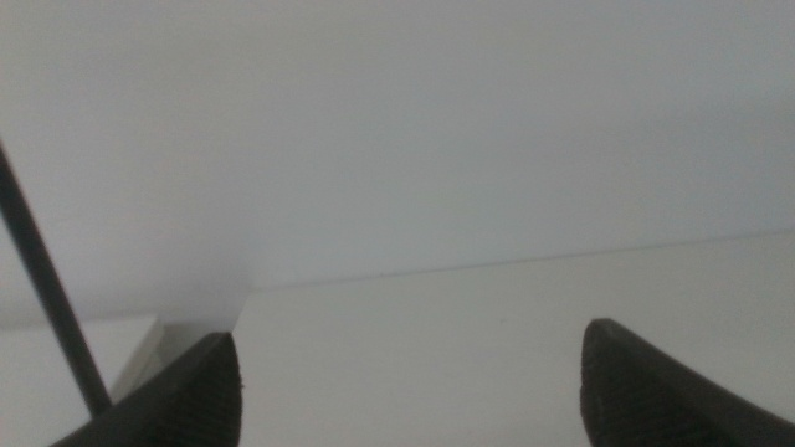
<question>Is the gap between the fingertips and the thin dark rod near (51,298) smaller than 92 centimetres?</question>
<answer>yes</answer>
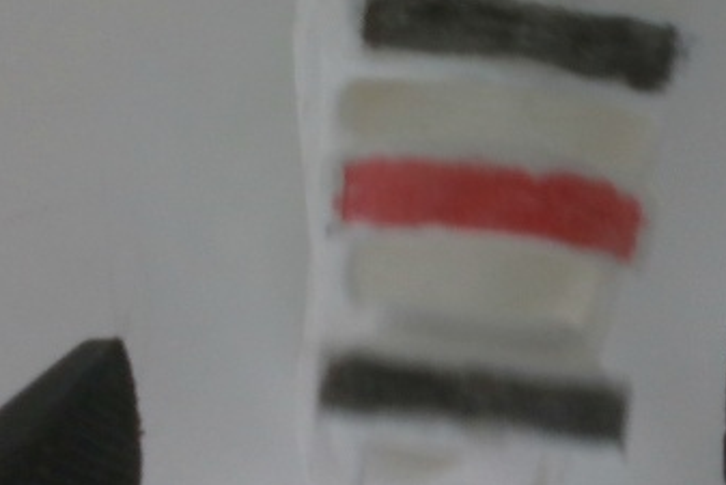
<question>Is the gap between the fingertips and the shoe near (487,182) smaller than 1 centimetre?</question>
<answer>no</answer>
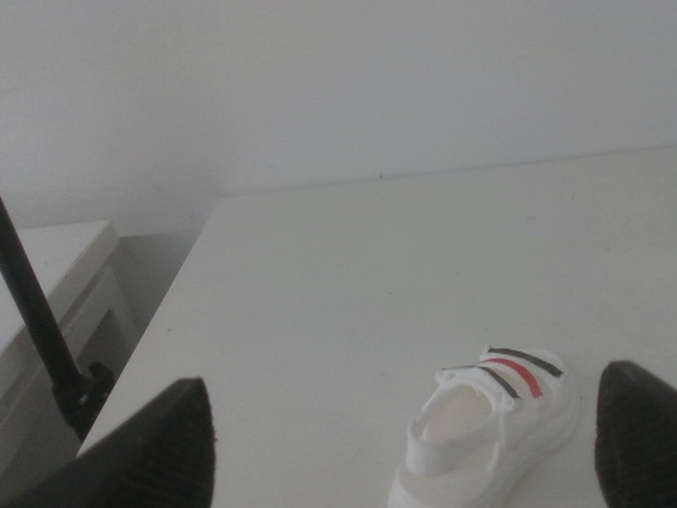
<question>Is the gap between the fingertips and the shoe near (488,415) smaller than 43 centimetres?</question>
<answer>yes</answer>
